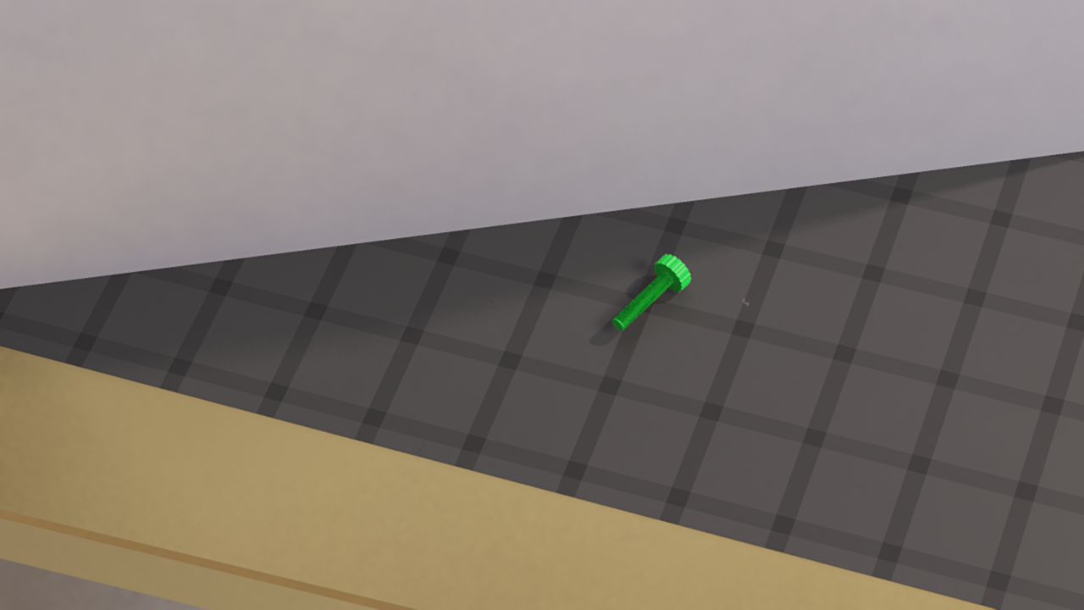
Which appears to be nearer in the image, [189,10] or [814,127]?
[189,10]

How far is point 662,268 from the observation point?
986 mm

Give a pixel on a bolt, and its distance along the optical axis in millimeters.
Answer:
[665,280], 985 millimeters

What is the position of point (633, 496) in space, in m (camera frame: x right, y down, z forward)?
(0.028, 0.059, 0.945)

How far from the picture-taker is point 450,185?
0.992 m

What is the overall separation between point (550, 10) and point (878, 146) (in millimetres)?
133

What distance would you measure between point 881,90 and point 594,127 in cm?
9.2

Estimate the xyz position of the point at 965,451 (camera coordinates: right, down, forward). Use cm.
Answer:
(13.0, 4.5, 94.8)

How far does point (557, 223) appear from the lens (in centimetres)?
101.1

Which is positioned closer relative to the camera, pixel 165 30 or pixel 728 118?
pixel 165 30

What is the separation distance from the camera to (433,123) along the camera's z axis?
967 millimetres

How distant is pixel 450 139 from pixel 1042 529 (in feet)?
0.724

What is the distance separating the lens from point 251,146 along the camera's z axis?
96.6 centimetres

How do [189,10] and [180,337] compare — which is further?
[180,337]

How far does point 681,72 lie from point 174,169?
162 millimetres

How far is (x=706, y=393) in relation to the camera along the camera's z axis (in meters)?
0.967

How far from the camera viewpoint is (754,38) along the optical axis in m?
0.953

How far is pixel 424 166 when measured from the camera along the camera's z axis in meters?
0.984
